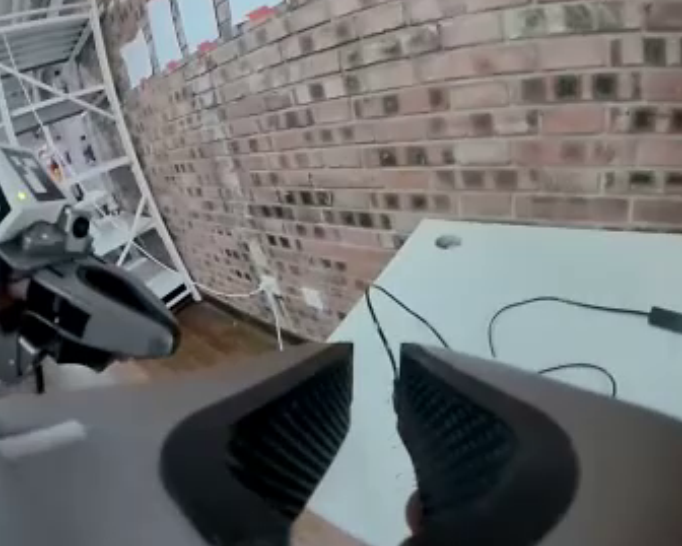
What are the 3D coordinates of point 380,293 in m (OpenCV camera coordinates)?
(0.069, 0.037, 0.544)

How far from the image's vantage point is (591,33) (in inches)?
11.77

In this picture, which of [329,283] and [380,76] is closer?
[380,76]

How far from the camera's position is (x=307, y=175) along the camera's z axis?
2.824 ft

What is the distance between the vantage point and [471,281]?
1.658 ft

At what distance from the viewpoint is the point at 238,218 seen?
121.6cm

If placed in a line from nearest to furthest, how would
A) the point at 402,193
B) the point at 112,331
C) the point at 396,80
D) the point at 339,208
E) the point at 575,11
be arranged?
the point at 112,331 → the point at 575,11 → the point at 396,80 → the point at 402,193 → the point at 339,208

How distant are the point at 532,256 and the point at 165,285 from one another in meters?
2.090

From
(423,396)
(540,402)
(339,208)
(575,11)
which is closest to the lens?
(540,402)

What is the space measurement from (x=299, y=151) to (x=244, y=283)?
2.885ft

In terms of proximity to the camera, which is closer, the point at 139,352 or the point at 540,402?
the point at 540,402

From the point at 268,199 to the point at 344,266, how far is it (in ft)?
1.140

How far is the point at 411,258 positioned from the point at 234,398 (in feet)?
1.832

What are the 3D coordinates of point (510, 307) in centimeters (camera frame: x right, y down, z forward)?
(25.4, 6.2, 43.2)

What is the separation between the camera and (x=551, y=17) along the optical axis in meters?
0.319

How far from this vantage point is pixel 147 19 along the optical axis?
88.4 centimetres

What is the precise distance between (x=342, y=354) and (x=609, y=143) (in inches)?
23.84

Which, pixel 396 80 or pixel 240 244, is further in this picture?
pixel 240 244

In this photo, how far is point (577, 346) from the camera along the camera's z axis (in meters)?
0.340

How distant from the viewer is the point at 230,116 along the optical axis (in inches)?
35.71

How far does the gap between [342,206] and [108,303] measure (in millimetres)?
713

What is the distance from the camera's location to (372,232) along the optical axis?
847 mm

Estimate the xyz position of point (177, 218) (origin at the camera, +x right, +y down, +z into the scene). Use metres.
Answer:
(-0.911, -0.269, 1.608)
